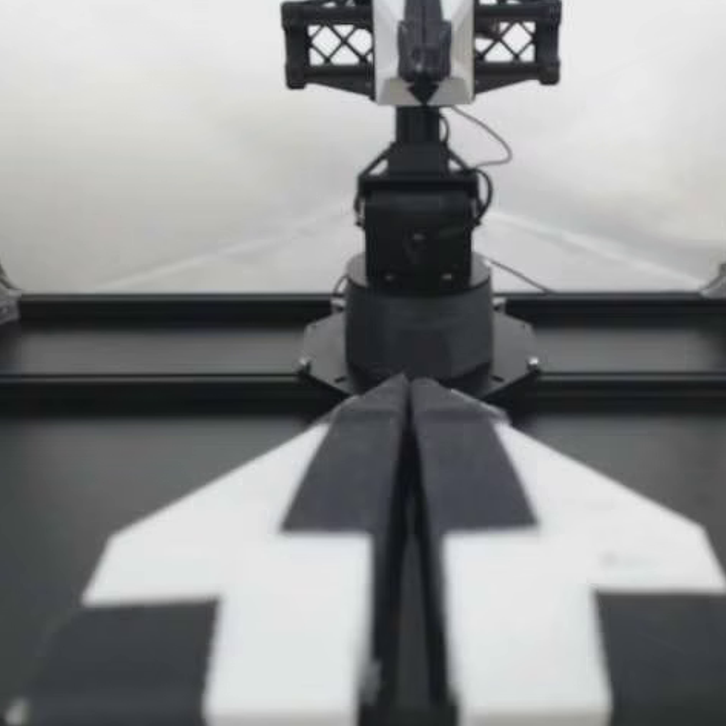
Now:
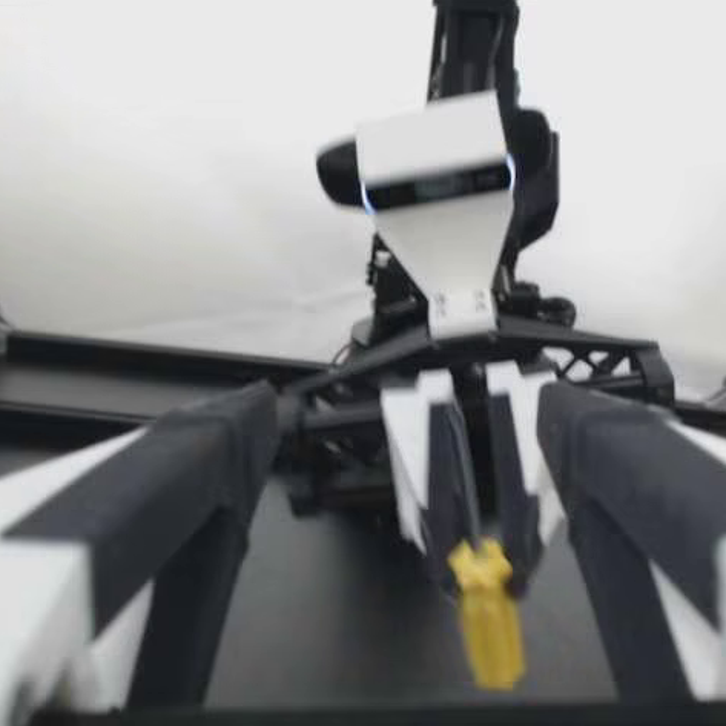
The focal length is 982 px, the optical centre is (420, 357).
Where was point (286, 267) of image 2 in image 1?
[278, 196]
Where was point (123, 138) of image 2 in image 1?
[99, 90]
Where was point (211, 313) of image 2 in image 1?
[211, 250]
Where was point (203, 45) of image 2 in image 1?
out of view
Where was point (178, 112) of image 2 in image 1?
[150, 56]
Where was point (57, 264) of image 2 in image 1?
[54, 223]
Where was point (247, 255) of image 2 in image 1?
[239, 189]
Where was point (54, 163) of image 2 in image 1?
[34, 124]
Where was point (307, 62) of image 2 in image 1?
out of view
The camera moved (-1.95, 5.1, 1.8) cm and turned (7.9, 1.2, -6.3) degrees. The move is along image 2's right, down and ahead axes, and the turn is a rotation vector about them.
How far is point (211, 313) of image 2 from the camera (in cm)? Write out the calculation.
Same point in image 1: (211, 250)
Lens distortion: small
Without the rotation = (211, 250) rotated by (-7.9, -1.2, 6.3) degrees = (197, 362)
Disparity in y = 362 - 313 = 49 px
Pixels from centre = 362 - 357 = 5 px
Depth = (focal length * move down - pixels from centre * move ahead) / disparity = (982 * 5.1 - 5 * 1.8) / 49 = (5008.2 - 9) / 49 = 4999.2 / 49 = 102.0 cm
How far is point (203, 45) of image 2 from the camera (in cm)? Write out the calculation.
Same point in image 1: out of view, so can't triangulate
Depth by eye: about 93.8 cm
